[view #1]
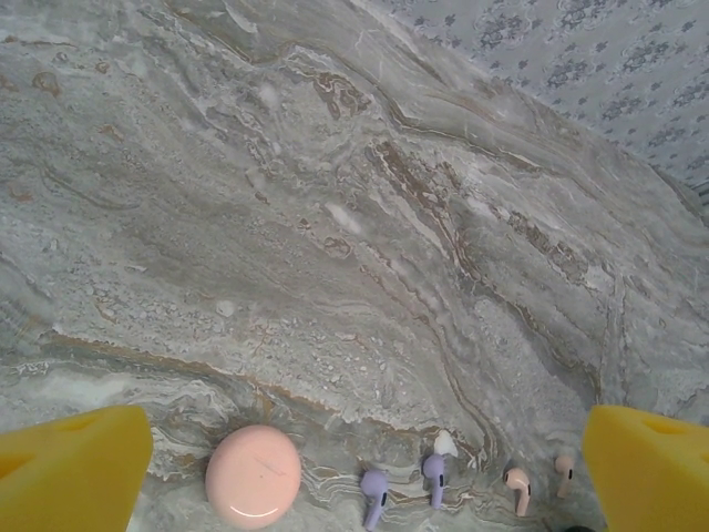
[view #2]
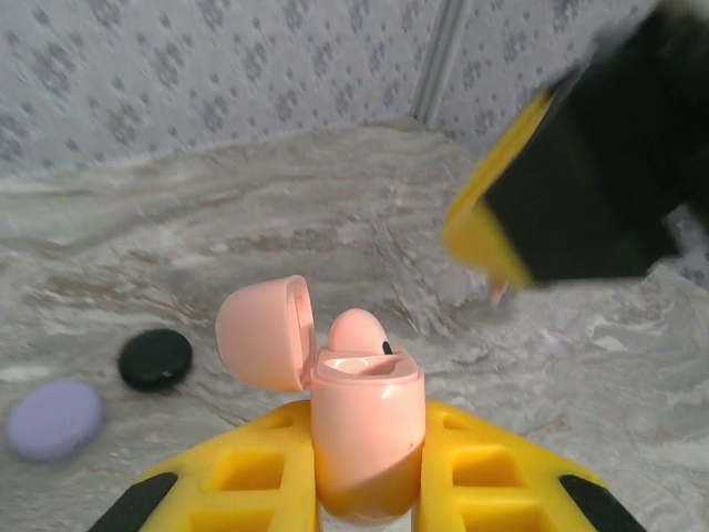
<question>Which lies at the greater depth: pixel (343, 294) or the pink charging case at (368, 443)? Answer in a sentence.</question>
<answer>Between pixel (343, 294) and the pink charging case at (368, 443), the greater distance from the camera belongs to pixel (343, 294).</answer>
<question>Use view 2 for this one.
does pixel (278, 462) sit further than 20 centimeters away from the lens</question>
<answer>No</answer>
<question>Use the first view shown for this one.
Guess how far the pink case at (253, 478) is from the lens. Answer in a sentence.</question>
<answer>Looking through the camera, the pink case at (253, 478) is about 22.0 centimeters away.</answer>
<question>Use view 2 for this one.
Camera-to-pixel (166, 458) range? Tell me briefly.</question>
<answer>Pixel (166, 458) sits 26.9 centimeters from the camera.</answer>
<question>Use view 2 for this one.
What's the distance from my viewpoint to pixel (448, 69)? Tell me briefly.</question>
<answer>The picture puts pixel (448, 69) at a depth of 80.2 centimeters.</answer>
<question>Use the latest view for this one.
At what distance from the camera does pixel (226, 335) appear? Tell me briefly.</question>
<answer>The depth of pixel (226, 335) is 8.0 centimeters.</answer>
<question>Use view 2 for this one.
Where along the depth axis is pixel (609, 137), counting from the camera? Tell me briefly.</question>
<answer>In camera coordinates, pixel (609, 137) has a depth of 12.0 centimeters.</answer>
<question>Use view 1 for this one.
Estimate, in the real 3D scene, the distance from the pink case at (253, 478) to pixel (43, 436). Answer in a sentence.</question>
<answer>distance from the pink case at (253, 478) to pixel (43, 436) is roughly 16.6 centimeters</answer>
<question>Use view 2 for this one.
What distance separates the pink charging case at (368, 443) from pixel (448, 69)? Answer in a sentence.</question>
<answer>The pink charging case at (368, 443) and pixel (448, 69) sit about 84.9 centimeters from each other.</answer>
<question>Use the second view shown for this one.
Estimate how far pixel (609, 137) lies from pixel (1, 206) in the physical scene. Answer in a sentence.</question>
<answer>A string stretched from pixel (1, 206) to pixel (609, 137) would measure 50.4 centimeters.</answer>
